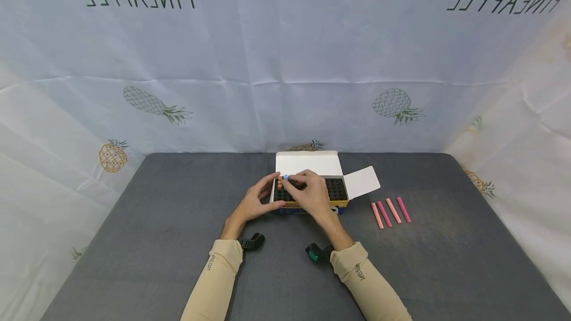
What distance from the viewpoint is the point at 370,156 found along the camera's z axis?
0.682 metres

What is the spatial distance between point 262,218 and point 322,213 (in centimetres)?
18.0

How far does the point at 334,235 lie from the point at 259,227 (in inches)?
7.65

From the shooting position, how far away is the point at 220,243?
0.429 meters

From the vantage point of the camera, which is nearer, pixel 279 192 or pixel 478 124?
pixel 279 192

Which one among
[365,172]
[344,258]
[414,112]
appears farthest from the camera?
[414,112]

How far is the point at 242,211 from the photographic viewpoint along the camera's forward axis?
475 millimetres

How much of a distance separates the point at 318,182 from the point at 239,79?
0.303 meters

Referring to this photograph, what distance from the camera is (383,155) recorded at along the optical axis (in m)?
0.679

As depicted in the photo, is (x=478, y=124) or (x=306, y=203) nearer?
(x=306, y=203)

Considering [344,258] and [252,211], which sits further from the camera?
[252,211]

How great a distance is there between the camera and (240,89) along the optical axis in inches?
18.73

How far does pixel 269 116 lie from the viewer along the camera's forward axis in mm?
545

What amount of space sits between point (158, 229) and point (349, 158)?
0.596 metres

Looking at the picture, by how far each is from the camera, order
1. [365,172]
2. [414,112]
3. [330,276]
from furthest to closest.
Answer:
1. [414,112]
2. [365,172]
3. [330,276]

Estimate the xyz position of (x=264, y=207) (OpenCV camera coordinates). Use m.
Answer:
(-0.051, 0.122, 0.475)

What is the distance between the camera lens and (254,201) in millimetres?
487

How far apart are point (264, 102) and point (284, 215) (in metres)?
0.320

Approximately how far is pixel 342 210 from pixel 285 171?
18.0 centimetres

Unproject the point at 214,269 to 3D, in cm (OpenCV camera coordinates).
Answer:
(-13.7, 23.3, 39.3)

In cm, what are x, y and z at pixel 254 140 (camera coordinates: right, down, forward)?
(-9.7, -6.5, 62.7)

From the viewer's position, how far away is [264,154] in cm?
67.8

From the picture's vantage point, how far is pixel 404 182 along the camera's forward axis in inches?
23.35
